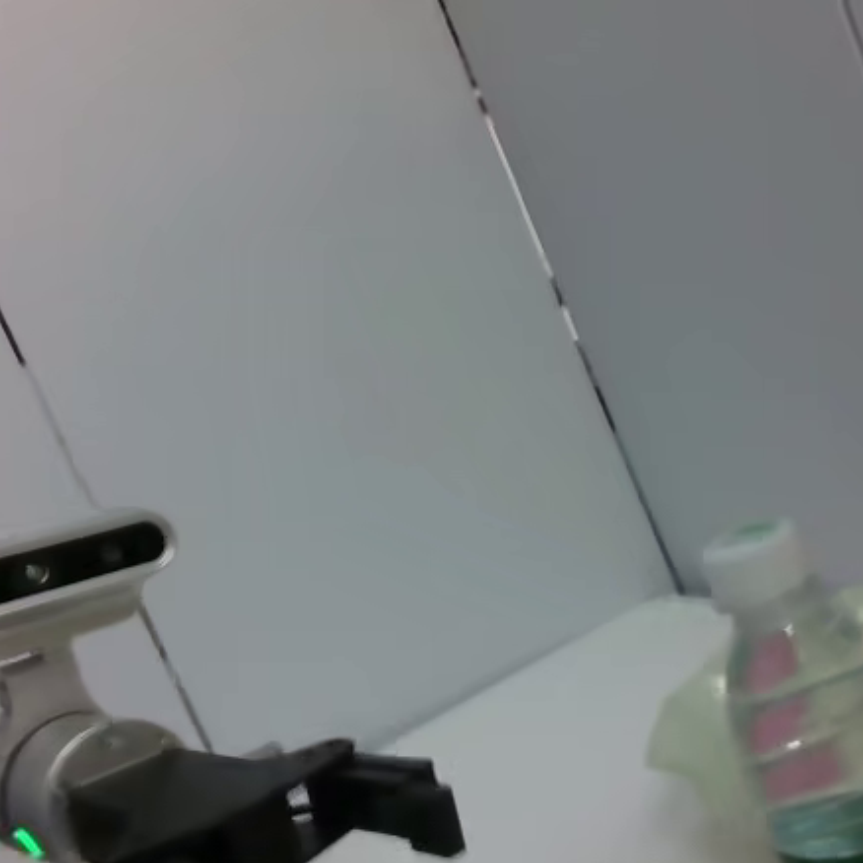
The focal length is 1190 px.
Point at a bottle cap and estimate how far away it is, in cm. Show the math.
Pixel: (755, 562)
Opposite edges: (708, 580), (800, 550)
Size in the image = √((800 − 708)² + (580 − 550)²) = 97 px
Actual size ≈ 2.9 cm
Distance from the camera = focal length × actual size ÷ size in the image = 1190 × 2.9 ÷ 97 = 35.6 cm
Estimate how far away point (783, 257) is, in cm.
72.4
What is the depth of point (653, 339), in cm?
89.4
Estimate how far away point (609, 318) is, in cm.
93.5
